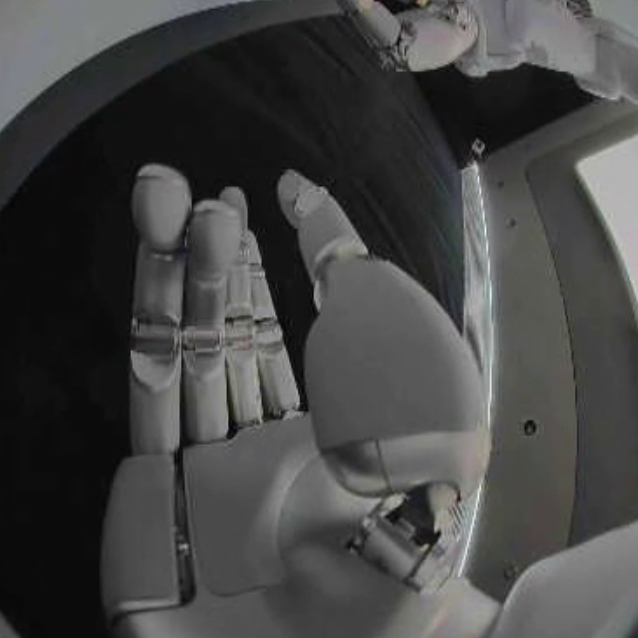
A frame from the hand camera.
Q1. What's the camera depth reading for the point at (387, 187)?
A1. 1.18 m

Q2. Distance, the point at (469, 131) to the point at (513, 312)?
A2. 1.87 m

Q3. Depth reading at the point at (433, 243)?
A3. 1.51 m

Q4. From where the camera stands, is the point at (407, 156) or the point at (373, 225) closer?
A4. the point at (373, 225)

Q5. Would you say the point at (513, 312) sits under 3 m away from the camera?
A5. yes

Q6. Give me the depth of the point at (419, 201).
A6. 1.44 m

Q7. What's the camera's distance to the point at (469, 131)?
A7. 2.11 m

